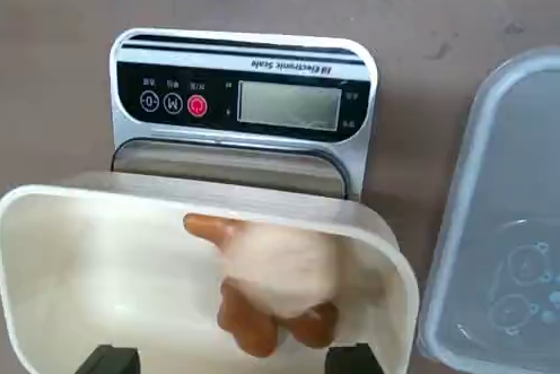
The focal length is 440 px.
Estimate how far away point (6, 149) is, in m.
0.299
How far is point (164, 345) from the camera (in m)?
0.264
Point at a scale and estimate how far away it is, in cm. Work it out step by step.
Position in the image: (243, 105)
Endpoints: (110, 91), (372, 122)
Size in the image = √((372 − 110)² + (122 − 91)²) = 264 px
Physical size ≈ 14.7 cm
Depth = focal length × physical size / size in the image = 440 × 14.7 / 264 = 24.5 cm
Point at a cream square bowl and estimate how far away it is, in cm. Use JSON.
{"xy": [44, 280], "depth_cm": 23.7}
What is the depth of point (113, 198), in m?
0.186
